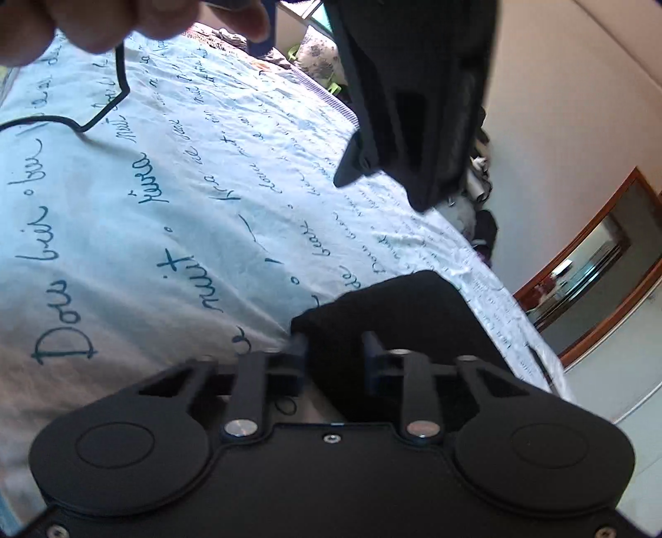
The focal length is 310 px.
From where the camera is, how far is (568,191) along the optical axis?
189.7cm

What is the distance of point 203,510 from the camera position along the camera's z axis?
35 millimetres

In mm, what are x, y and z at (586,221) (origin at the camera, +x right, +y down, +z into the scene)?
(2099, -400, 1843)

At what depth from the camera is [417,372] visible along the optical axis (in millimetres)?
82

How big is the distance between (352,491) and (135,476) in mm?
39

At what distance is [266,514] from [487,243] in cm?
254.0

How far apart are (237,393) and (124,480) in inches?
1.47

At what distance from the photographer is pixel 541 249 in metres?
2.109

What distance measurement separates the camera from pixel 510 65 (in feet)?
6.338

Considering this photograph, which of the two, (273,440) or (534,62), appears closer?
(273,440)

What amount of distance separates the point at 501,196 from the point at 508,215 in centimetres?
17.3

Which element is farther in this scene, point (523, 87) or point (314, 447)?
point (523, 87)

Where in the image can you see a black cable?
(105,113)

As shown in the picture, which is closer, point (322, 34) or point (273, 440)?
point (273, 440)

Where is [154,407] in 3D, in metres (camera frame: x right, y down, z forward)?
(-0.041, 0.032, 0.057)

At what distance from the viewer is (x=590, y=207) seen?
70.98 inches

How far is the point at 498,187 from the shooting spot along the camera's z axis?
2221mm

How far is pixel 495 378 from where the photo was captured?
0.248ft

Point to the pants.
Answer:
(396,314)
